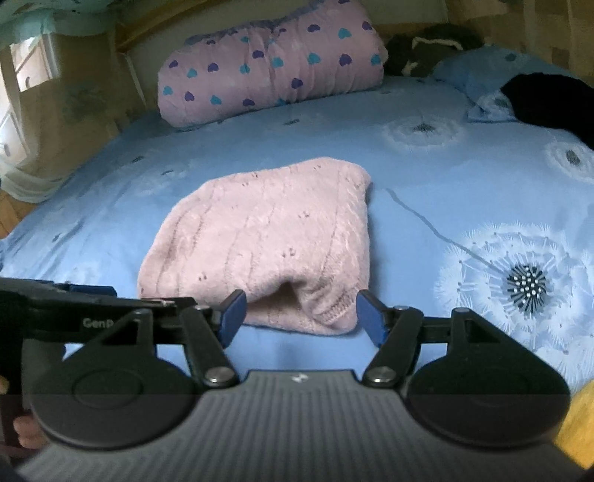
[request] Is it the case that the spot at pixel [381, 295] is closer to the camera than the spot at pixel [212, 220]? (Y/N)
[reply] Y
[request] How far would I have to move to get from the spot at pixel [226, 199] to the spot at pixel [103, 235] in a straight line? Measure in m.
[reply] 0.350
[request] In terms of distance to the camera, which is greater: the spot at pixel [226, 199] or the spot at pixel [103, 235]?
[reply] spot at pixel [103, 235]
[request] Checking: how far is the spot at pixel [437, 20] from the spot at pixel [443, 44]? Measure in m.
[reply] 0.335
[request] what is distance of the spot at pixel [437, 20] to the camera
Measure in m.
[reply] 1.022
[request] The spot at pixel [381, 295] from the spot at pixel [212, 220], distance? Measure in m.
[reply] 0.176
